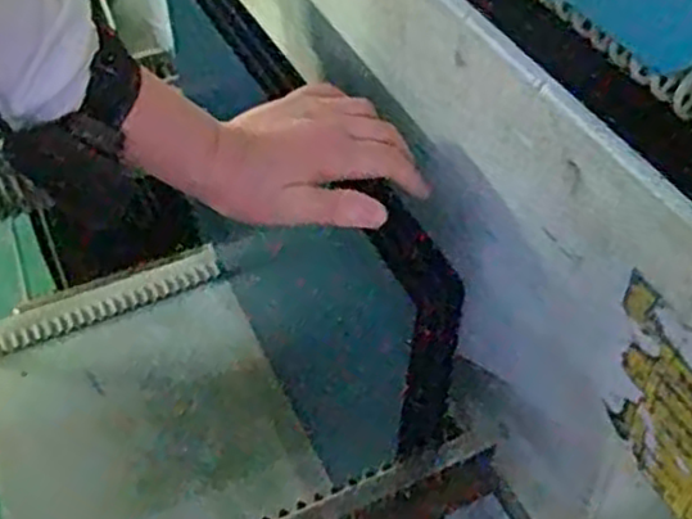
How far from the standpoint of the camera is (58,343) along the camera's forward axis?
99.8 cm

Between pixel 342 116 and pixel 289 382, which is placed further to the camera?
pixel 289 382

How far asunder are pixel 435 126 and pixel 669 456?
28.2 centimetres

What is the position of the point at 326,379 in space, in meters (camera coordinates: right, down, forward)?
(-0.022, 0.137, 0.963)

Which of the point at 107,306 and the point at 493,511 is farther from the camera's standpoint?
the point at 107,306

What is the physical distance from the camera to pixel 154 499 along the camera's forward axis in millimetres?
878

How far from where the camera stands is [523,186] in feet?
1.753

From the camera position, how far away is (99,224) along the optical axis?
41.75 inches

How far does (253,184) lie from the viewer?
539mm

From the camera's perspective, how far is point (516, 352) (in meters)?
0.638

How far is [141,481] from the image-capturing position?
2.917ft

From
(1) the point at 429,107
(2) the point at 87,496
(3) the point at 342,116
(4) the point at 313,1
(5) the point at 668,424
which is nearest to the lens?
(5) the point at 668,424

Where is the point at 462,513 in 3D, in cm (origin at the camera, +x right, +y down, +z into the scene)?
(11.4, 24.7, 81.7)

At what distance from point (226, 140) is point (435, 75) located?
159mm

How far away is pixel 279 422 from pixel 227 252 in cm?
23.4

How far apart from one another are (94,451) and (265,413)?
187 millimetres

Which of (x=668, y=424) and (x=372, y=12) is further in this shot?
(x=372, y=12)

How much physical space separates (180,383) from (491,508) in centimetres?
37.5

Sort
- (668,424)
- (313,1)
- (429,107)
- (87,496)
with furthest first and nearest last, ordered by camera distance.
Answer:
1. (87,496)
2. (313,1)
3. (429,107)
4. (668,424)

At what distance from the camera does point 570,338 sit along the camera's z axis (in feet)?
1.775

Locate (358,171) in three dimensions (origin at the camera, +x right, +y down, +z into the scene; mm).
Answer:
(8, -57, 547)

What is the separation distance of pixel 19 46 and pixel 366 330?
2.011 feet

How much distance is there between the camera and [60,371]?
0.973 m
